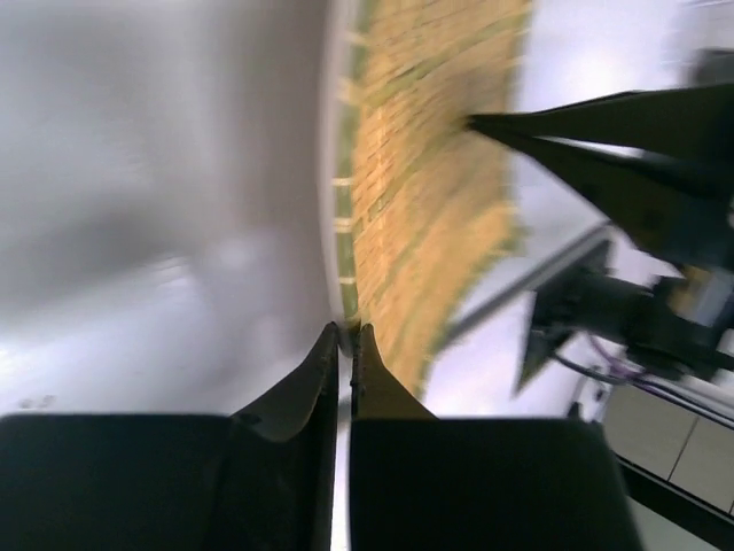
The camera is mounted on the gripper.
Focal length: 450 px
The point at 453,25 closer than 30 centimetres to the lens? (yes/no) yes
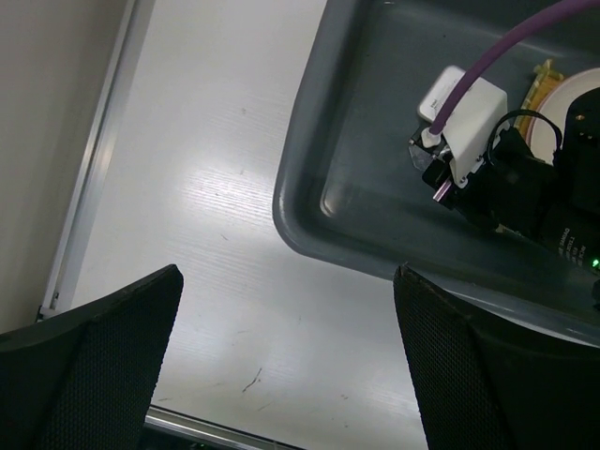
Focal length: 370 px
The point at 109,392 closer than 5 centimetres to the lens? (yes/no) no
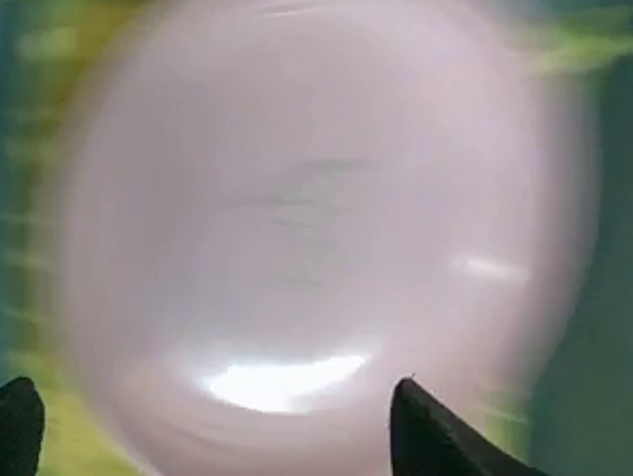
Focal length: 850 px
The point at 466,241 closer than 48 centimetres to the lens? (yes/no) yes
